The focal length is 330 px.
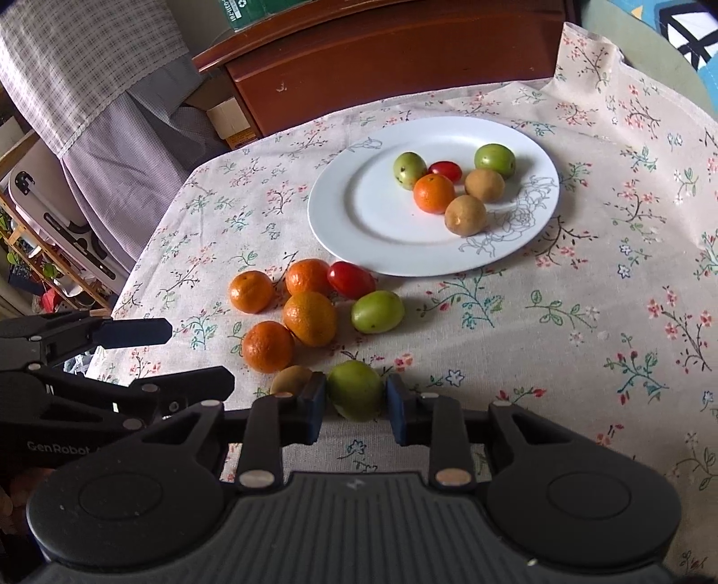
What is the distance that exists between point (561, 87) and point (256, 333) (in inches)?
16.78

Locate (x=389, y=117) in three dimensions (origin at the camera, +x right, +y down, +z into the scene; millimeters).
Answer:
(39, -209, 337)

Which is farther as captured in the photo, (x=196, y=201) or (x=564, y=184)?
(x=196, y=201)

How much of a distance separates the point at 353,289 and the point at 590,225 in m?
0.172

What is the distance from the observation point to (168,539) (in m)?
0.036

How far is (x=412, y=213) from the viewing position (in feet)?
0.803

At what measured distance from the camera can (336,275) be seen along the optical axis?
8.06 inches

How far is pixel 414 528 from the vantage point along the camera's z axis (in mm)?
44

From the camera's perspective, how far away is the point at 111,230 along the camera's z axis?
57.1cm

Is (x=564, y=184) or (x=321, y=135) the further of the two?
(x=321, y=135)

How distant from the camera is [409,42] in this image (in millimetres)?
297

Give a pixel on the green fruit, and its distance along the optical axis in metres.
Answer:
(356,390), 0.137 metres

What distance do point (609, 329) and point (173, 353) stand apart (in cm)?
31.0

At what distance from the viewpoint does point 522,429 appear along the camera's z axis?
2.97 inches

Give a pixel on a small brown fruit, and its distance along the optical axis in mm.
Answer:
[291,380], 164 mm

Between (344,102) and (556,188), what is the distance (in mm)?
295

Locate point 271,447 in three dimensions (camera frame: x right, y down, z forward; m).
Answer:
(-0.019, 0.032, 0.069)

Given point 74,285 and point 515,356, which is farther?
point 74,285

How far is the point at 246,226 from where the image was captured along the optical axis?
31.7cm

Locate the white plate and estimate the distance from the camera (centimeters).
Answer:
(350,225), 25.1 centimeters

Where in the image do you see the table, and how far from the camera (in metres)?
[561, 342], 0.155 metres
